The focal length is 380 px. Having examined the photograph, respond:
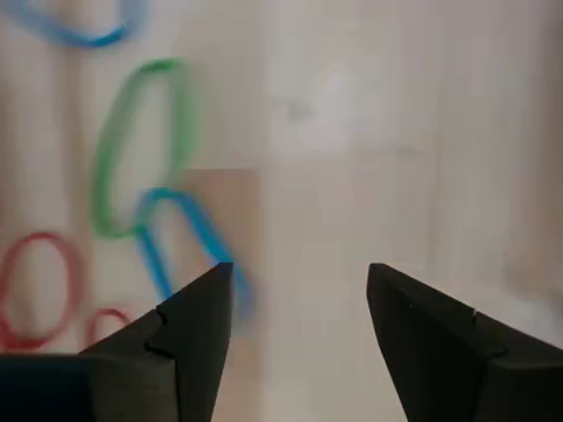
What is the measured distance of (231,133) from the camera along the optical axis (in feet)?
0.548

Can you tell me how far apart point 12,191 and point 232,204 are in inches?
3.59

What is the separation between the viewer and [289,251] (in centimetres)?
18.3

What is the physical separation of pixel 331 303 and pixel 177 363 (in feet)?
0.463

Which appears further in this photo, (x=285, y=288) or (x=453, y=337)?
(x=285, y=288)

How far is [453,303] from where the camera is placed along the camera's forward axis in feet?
0.261

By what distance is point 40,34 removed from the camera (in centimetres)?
14.4

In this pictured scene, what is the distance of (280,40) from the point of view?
0.165m

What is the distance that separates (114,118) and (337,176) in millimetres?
101

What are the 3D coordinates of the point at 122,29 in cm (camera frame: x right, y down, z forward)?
(-6.4, -7.3, 15.0)

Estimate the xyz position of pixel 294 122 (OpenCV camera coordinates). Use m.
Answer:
(0.006, -0.040, 0.172)

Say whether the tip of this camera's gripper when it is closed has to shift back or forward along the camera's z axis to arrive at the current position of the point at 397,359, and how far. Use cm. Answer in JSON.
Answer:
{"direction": "back", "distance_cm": 2.2}

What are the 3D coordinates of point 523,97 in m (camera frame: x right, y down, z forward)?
(0.122, -0.057, 0.196)

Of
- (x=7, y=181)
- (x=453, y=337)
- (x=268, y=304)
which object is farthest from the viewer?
(x=268, y=304)

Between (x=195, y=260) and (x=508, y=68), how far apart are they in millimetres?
178

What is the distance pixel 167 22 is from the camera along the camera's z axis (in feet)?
0.504

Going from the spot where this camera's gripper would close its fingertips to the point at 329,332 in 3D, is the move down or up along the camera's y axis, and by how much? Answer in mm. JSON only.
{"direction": "down", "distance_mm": 43}

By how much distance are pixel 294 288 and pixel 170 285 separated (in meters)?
0.059

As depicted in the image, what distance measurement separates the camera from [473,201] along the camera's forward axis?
0.656ft

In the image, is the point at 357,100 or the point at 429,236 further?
the point at 429,236

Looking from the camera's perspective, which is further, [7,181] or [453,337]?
[7,181]

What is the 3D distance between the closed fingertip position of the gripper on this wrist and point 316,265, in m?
0.079

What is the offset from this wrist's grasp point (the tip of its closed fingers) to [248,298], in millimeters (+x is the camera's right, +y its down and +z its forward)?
(-22, 23, 73)

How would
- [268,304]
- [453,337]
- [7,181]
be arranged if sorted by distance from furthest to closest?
[268,304]
[7,181]
[453,337]

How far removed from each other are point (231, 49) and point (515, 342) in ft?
0.478

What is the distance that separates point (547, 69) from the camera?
0.196 meters

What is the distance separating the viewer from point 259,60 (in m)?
0.164
